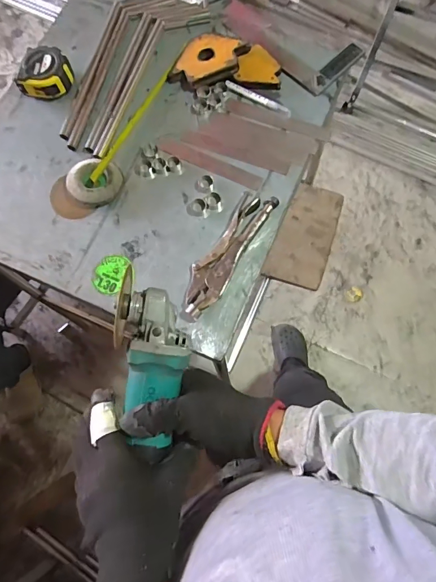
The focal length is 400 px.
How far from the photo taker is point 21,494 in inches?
55.23

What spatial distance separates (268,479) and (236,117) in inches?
22.77

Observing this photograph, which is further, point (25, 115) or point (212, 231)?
point (25, 115)

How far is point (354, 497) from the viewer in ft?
1.126

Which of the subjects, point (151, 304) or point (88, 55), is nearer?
point (151, 304)

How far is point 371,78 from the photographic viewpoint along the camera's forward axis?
69.75 inches

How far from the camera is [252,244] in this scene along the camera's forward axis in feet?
2.056

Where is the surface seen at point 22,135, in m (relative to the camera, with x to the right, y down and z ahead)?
(-0.344, -0.273, 0.702)

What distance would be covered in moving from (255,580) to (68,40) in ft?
2.882

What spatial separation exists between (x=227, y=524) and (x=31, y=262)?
0.495 metres

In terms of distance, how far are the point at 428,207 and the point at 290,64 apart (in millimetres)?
1166

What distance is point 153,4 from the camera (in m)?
0.775

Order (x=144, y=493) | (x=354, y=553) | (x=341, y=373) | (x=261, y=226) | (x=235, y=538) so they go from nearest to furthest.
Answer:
1. (x=354, y=553)
2. (x=235, y=538)
3. (x=144, y=493)
4. (x=261, y=226)
5. (x=341, y=373)

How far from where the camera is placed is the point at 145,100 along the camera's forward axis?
714 millimetres

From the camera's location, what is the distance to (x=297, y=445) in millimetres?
386

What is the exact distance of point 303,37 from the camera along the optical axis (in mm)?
1975

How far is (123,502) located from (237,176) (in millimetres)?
509

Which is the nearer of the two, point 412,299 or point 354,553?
point 354,553

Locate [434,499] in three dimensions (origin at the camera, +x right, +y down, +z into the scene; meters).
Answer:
(0.176, 0.170, 0.325)

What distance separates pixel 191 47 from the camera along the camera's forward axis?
0.718m

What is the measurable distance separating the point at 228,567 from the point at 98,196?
1.765 ft

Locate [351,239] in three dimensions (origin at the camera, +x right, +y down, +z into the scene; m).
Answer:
(0.527, -0.202, 1.581)

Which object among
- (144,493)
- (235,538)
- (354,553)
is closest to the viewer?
(354,553)
